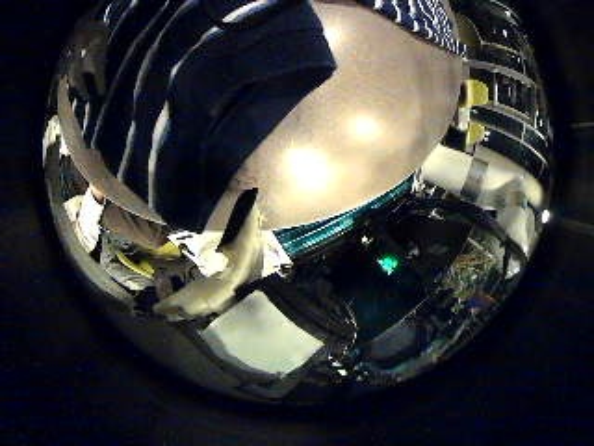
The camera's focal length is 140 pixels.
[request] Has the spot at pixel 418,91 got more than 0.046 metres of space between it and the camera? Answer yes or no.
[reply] Yes.
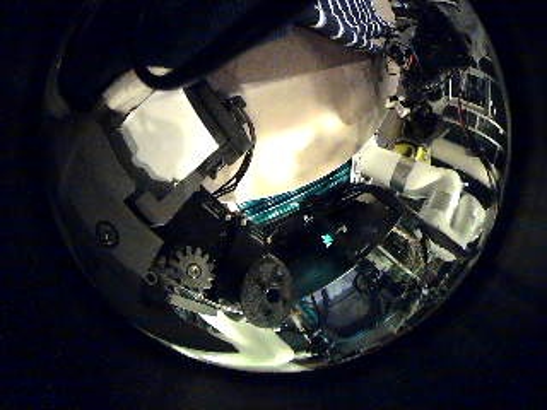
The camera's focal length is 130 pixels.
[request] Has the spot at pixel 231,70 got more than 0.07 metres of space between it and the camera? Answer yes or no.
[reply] Yes.
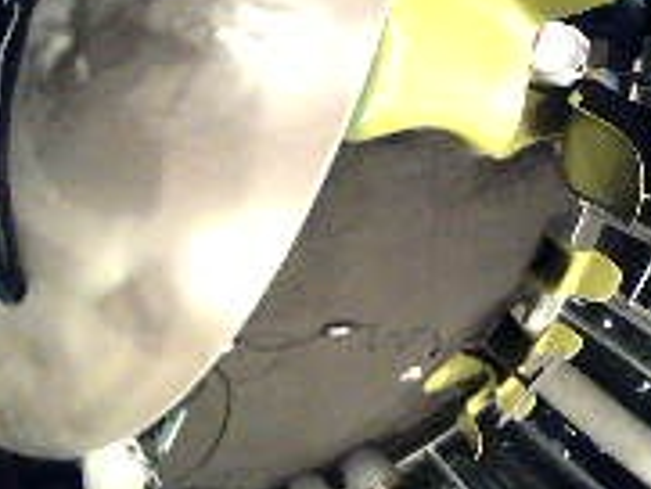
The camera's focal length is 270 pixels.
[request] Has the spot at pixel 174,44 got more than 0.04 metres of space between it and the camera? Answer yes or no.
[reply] Yes.
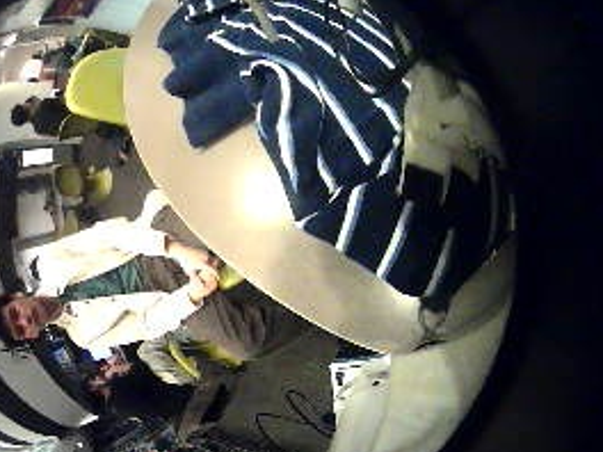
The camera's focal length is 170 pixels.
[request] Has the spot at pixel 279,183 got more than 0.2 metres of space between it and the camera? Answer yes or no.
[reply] No.
